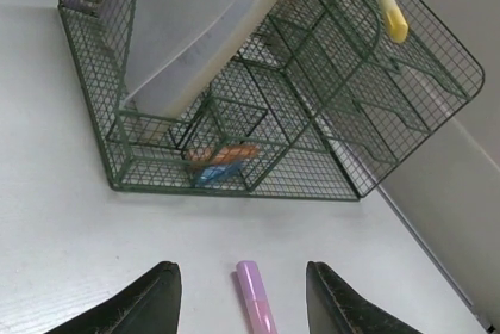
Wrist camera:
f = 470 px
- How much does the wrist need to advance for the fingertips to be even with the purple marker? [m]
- approximately 0.151 m
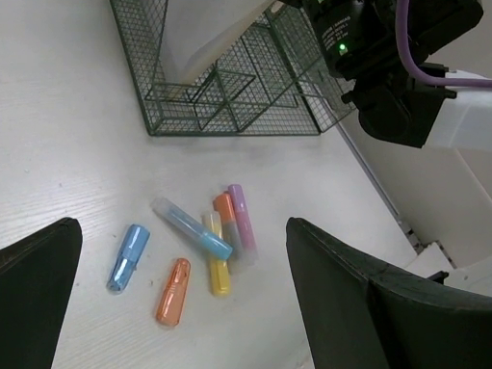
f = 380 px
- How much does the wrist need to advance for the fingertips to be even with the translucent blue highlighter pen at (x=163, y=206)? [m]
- approximately 0.211 m
